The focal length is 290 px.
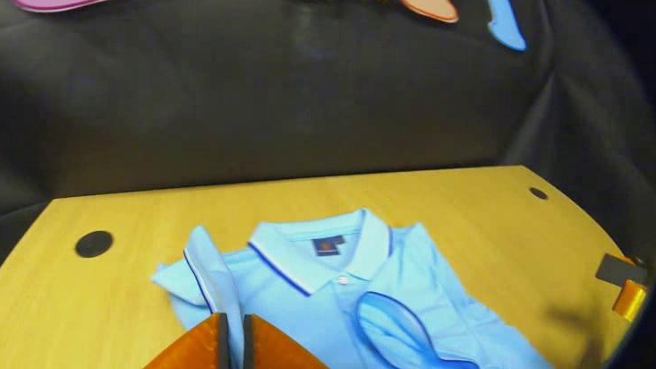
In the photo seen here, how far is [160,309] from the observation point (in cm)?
18.6

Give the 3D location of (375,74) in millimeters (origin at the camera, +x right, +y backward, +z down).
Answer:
(76, -377, -173)

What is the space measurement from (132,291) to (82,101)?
276 millimetres

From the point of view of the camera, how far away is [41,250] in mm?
199

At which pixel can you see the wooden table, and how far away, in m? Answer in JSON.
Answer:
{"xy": [51, 323], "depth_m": 0.130}

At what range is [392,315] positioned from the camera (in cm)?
20.9

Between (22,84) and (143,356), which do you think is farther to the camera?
(22,84)

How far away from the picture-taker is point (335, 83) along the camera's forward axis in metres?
0.37

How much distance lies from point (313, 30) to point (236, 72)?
0.12 m

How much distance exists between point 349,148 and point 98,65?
36.8 centimetres

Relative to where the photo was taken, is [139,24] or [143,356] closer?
[143,356]

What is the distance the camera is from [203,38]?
0.28m

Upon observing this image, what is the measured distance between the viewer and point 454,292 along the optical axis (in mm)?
252

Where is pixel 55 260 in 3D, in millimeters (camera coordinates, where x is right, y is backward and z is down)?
(-290, -196, 93)

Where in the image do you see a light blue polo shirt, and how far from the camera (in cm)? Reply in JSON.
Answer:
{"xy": [346, 296], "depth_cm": 24.8}

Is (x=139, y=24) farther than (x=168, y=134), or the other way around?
(x=168, y=134)

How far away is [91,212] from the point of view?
11.12 inches

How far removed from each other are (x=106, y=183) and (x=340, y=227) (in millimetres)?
335

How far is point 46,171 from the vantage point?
0.857ft
